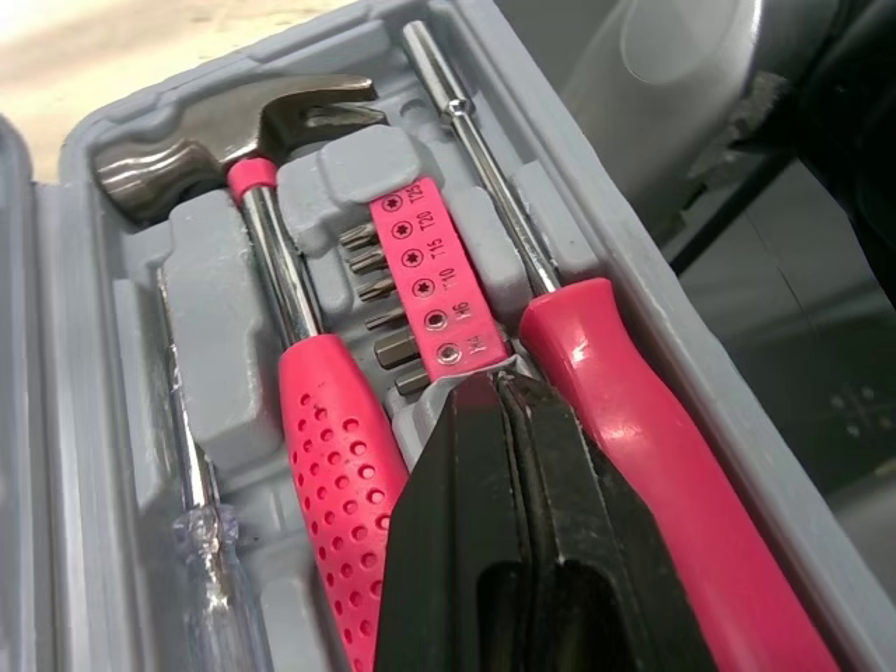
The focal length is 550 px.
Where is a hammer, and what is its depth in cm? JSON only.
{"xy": [273, 287], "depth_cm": 11.6}
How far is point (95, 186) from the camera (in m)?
0.128
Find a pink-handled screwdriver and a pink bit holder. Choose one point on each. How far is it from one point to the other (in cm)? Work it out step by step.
Pink-handled screwdriver: pixel (644, 422), depth ≈ 8.9 cm
Pink bit holder: pixel (417, 273), depth ≈ 11.0 cm
Gap across the image ≈ 4.6 cm
Depth gap = 11.0 - 8.9 = 2.1 cm
Straight-line distance = √(gap across the image² + depth gap²) = √(4.6² + 2.1²) = 5.1 cm
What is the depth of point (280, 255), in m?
0.118
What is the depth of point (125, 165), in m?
0.130
